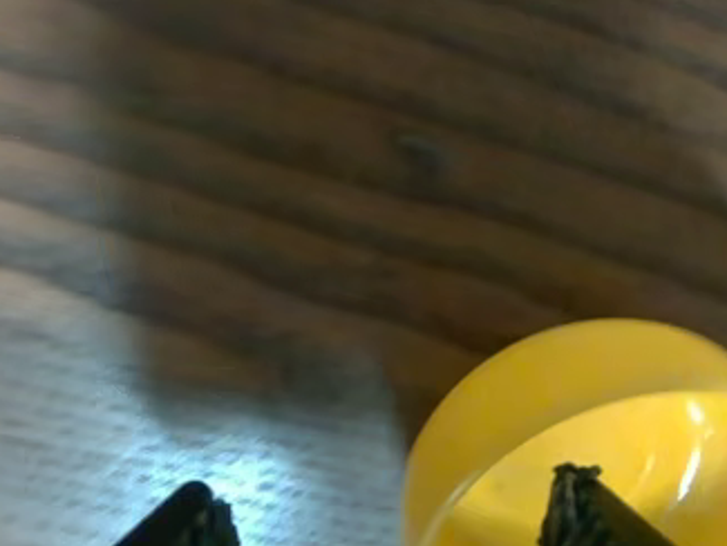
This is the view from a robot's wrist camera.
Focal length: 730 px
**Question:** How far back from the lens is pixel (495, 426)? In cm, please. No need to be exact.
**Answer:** 10 cm

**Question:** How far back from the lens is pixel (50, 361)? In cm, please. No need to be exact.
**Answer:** 12 cm

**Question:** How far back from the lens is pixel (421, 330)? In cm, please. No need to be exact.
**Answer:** 12 cm

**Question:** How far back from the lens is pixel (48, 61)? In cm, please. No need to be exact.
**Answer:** 11 cm

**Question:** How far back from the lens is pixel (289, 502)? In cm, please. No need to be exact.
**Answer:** 13 cm

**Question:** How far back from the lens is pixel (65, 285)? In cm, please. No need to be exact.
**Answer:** 12 cm

